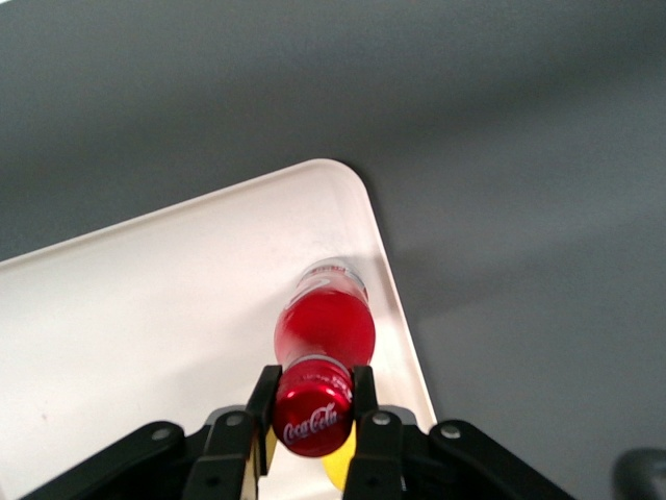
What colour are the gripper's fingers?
Black
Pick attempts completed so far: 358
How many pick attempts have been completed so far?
So far, 358 pick attempts have been completed.
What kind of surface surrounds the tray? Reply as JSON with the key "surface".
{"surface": "plain grey surface"}
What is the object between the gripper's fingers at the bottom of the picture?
A Coca-Cola bottle
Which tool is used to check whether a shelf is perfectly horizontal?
A spirit level
Which one is deeper in the image, the bottle seen at <322, 334> or the point at <524, 403>? Answer in a sentence.
The point at <524, 403> is farther.
Is the tray seen at <156, 314> more than 40 cm from where the picture was taken?
No
